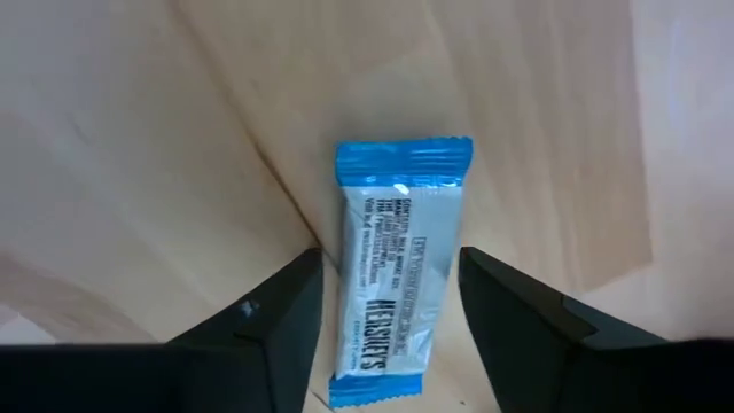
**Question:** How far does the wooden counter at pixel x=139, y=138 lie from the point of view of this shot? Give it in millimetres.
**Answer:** 84 millimetres

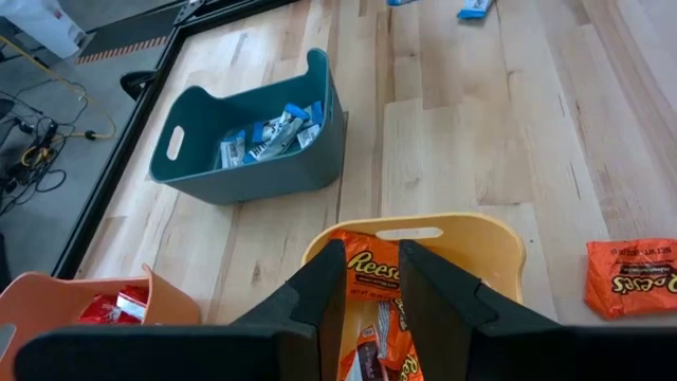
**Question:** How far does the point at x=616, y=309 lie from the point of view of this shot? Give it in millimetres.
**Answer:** 220 millimetres

